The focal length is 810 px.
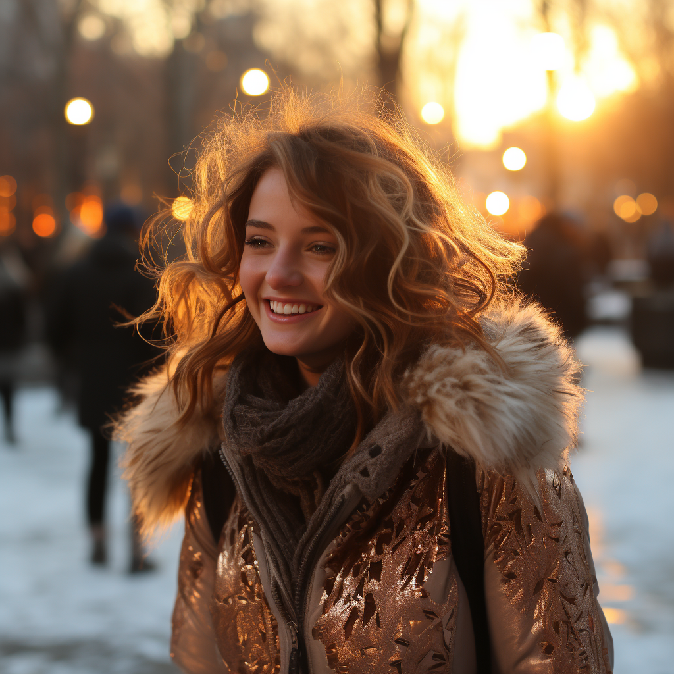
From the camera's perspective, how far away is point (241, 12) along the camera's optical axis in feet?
60.7

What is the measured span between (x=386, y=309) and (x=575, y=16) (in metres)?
16.0

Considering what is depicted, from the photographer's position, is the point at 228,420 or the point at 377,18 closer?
the point at 228,420

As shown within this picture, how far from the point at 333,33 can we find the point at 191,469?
18.6m

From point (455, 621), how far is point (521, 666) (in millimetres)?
145

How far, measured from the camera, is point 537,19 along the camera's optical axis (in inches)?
548

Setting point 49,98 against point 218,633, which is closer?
point 218,633

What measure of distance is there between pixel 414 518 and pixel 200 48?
16.8 meters

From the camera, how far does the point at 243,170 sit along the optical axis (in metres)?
1.95

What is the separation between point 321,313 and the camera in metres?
1.82

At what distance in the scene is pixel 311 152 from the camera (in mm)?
1818

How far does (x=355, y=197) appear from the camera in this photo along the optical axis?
1786 mm

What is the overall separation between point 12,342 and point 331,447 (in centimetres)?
760

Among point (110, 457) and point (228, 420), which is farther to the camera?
point (110, 457)

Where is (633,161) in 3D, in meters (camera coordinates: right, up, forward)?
(15.31, 9.06, 41.84)

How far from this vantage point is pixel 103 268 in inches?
208

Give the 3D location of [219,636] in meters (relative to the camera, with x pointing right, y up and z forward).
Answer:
(-0.28, -0.72, 1.94)

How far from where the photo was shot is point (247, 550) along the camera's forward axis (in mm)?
1845

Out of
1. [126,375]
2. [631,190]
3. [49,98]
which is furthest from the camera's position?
[631,190]

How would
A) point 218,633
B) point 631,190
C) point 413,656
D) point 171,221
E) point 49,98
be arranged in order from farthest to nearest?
1. point 631,190
2. point 49,98
3. point 171,221
4. point 218,633
5. point 413,656

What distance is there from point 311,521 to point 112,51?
28233mm

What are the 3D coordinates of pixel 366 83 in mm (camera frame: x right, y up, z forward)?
(90, 764, 2441)

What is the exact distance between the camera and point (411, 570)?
1600 mm
